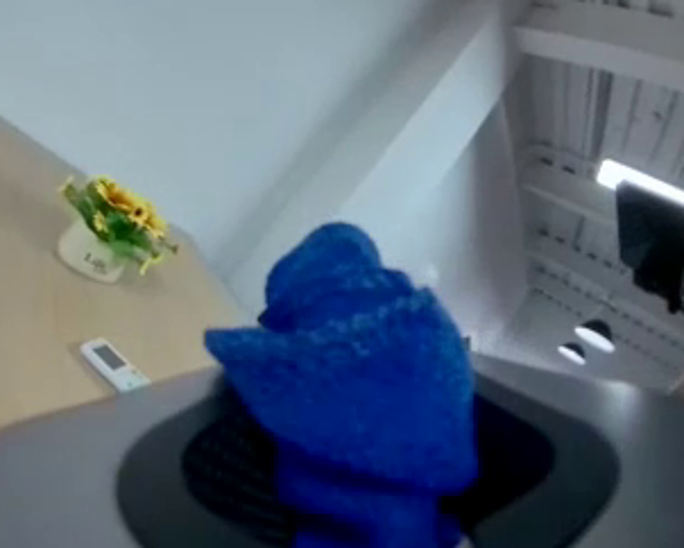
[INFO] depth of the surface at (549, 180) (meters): 2.99
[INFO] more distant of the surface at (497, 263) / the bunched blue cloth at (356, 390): surface at (497, 263)
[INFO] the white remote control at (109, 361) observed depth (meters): 0.43
